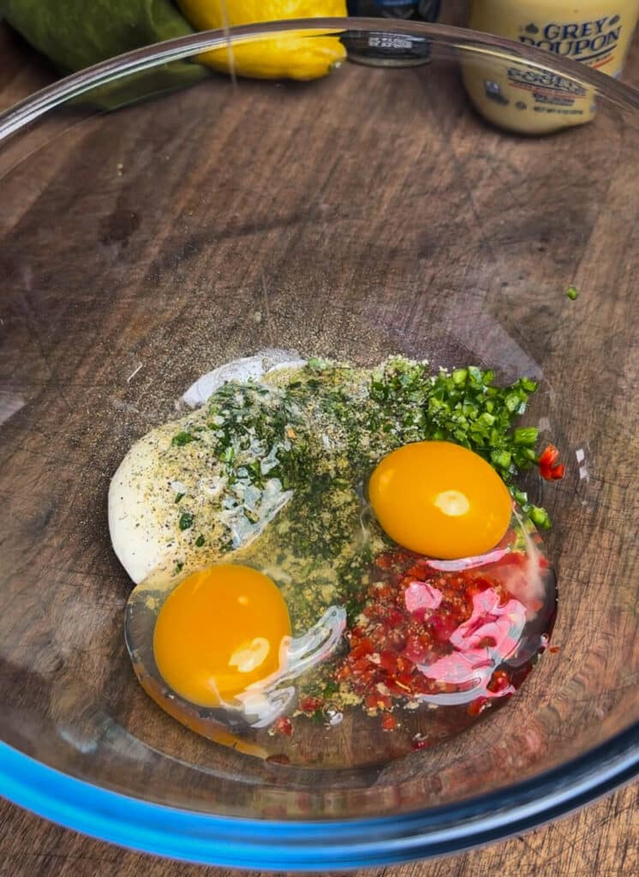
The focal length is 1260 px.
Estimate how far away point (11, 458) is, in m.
0.35
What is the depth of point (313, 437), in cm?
37.2
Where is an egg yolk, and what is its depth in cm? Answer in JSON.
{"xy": [440, 501], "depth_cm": 34.0}
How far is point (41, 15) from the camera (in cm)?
41.8
